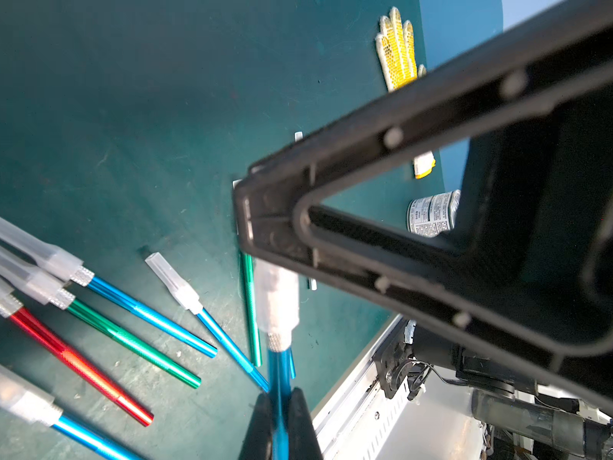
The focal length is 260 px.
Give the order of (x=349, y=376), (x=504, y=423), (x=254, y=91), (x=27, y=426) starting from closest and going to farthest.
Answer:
(x=27, y=426) < (x=254, y=91) < (x=349, y=376) < (x=504, y=423)

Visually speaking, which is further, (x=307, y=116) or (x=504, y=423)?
(x=504, y=423)

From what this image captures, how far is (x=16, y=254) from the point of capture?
10.8 centimetres

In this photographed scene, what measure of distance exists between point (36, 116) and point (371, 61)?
358 mm

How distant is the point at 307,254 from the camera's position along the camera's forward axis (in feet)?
0.223

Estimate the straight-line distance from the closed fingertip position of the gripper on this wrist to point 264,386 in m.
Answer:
0.137

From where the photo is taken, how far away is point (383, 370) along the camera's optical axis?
335 millimetres

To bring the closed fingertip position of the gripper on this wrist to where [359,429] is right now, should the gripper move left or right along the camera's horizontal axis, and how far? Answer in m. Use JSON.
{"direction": "right", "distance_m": 0.072}

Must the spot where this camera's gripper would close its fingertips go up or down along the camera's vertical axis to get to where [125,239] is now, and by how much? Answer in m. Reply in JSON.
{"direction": "up", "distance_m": 0.050}

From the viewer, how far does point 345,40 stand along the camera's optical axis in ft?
1.038

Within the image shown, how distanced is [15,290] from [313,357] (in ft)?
0.749

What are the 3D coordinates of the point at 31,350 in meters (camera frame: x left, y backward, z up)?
(0.137, -0.111, -0.056)

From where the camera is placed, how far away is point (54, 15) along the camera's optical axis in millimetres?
126

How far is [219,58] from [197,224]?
0.119m

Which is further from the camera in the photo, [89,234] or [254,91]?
[254,91]

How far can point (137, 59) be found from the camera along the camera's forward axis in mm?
153

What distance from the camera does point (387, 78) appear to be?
0.381m

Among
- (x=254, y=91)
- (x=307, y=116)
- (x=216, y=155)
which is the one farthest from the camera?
(x=307, y=116)

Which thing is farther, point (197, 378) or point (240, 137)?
point (240, 137)

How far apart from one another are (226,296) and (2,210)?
130mm

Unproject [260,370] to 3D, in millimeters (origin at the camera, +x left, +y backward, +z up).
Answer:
(39, -208, -111)

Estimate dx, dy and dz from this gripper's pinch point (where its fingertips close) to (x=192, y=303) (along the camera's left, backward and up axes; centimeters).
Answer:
(6.7, -7.1, 0.9)

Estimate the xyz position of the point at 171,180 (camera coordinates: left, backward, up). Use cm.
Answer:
(9.1, -16.4, 3.1)

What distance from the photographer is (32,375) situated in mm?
111

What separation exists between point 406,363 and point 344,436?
0.142m

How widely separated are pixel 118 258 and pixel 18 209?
48mm

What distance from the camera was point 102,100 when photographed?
5.46 inches
